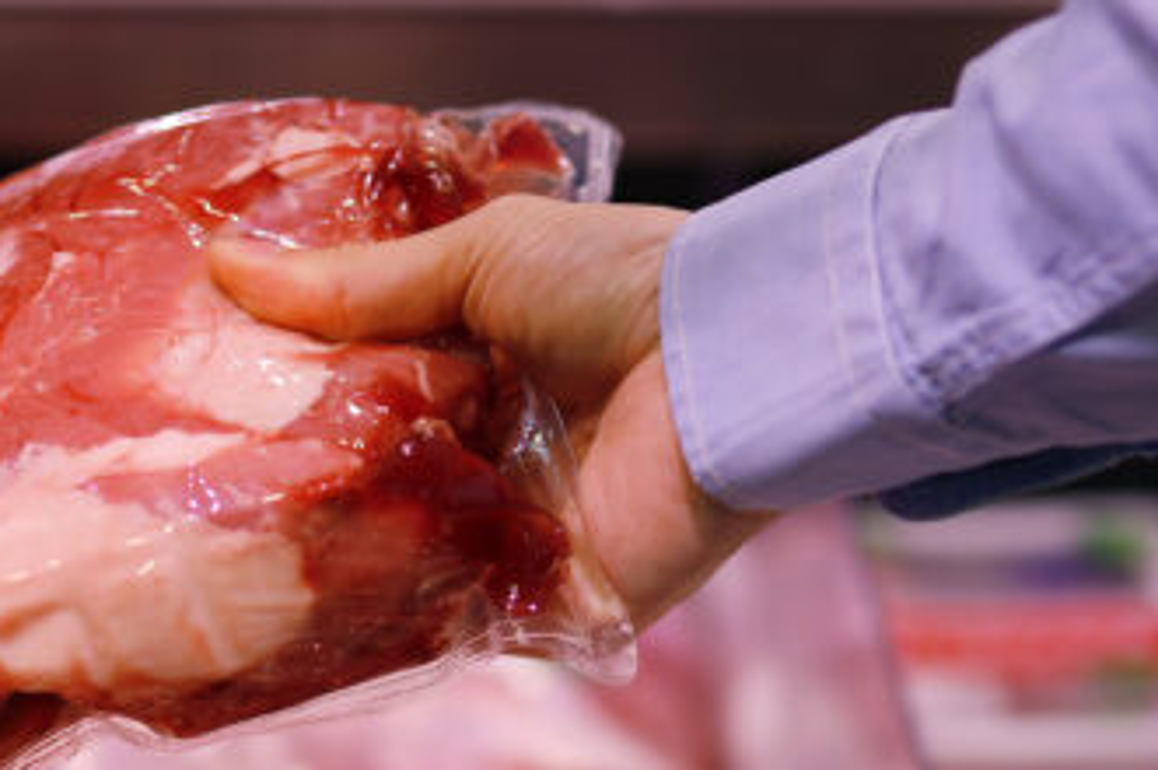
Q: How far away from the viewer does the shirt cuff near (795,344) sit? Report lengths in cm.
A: around 78.6 cm
